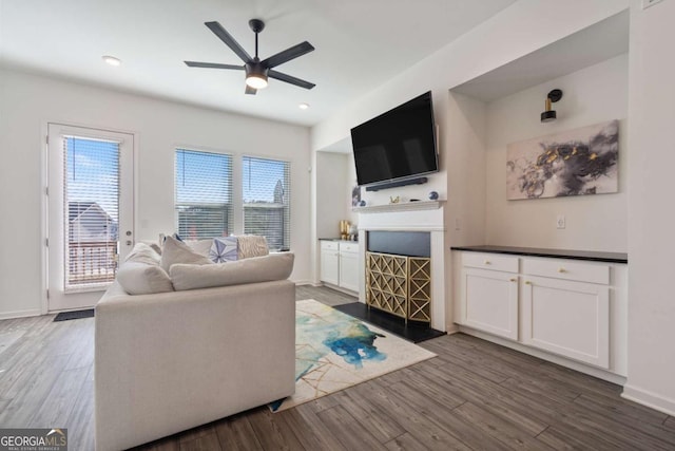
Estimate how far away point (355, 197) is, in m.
5.246
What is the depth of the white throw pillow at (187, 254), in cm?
186.2
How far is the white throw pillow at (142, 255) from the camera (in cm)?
212.3
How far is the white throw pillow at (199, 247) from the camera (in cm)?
376.4
